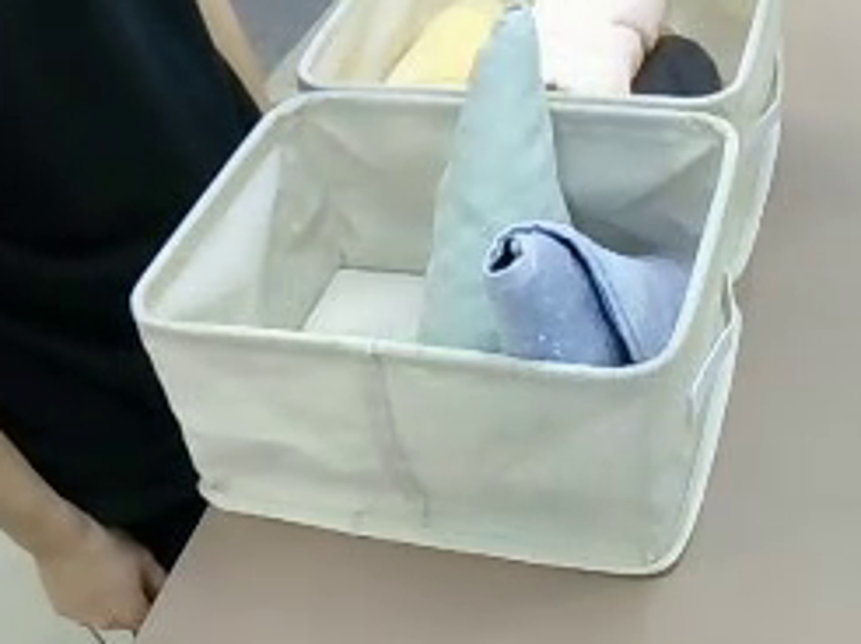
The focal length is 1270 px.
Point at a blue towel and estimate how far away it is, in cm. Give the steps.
Position in the image: (579, 302)
Edges: (578, 360), (591, 242)
Span in the image = sqrt((591 - 578)^2 + (360 - 242)^2) = 119 px
Actual span: about 5.5 cm
Distance = focal length * actual span / span in the image = 1270 * 5.5 / 119 = 58.7 cm
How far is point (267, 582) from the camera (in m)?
0.668
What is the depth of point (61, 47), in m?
0.713
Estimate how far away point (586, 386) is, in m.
0.553
